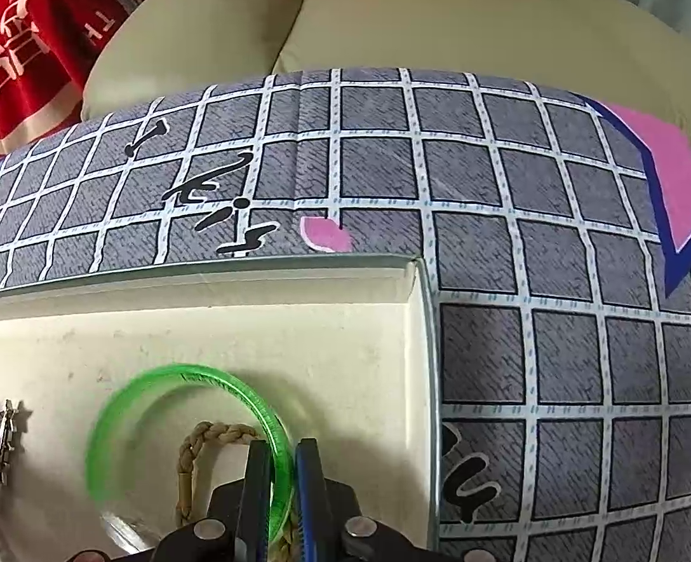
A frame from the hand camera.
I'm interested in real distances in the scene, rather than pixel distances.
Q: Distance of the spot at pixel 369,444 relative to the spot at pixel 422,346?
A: 40 millimeters
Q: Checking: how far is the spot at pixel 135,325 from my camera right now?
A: 147 millimeters
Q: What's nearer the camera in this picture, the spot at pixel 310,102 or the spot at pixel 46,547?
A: the spot at pixel 46,547
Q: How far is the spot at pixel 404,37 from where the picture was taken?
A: 395 millimeters
